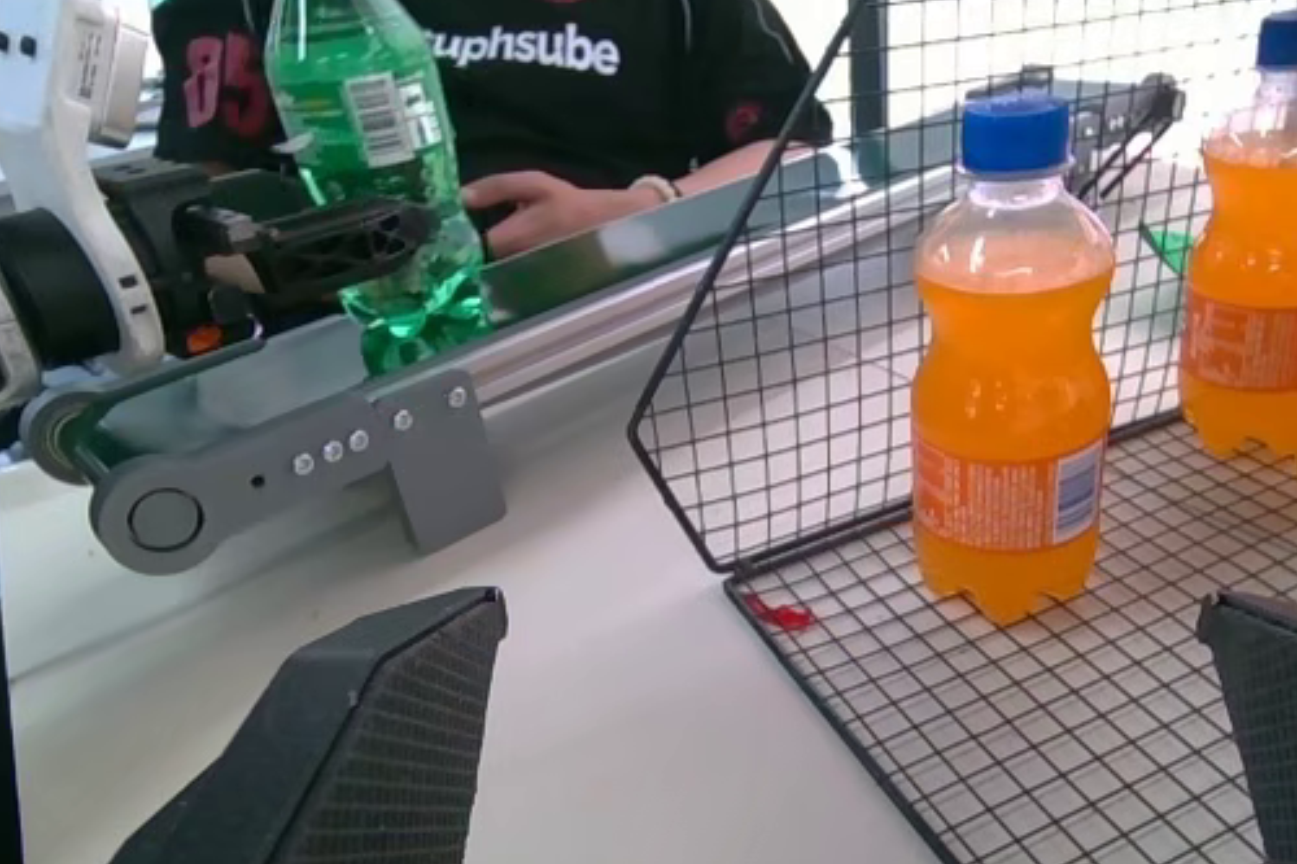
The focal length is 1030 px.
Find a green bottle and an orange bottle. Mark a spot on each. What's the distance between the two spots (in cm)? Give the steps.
Green bottle: at (348, 58), depth ≈ 37.6 cm
Orange bottle: at (1277, 162), depth ≈ 34.9 cm
Difference in the image plane ≈ 33.3 cm
Depth difference = 37.6 − 34.9 = 2.7 cm
Distance = √(difference in the image plane² + depth difference²) = √(33.3² + 2.7²) = 33.4 cm
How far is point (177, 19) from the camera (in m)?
0.825
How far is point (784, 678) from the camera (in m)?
0.337
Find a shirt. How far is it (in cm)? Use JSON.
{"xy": [603, 63], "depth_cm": 88.4}
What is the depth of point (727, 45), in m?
0.954
